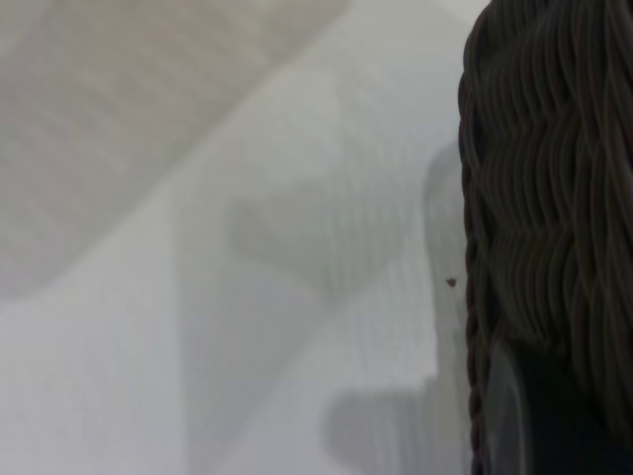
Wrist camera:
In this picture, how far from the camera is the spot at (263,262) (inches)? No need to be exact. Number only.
11
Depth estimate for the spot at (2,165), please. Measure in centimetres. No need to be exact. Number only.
31
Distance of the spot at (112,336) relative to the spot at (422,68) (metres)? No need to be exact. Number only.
0.19
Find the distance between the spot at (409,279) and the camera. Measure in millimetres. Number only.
265
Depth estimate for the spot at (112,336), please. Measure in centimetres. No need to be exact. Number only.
28
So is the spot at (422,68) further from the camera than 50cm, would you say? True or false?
false
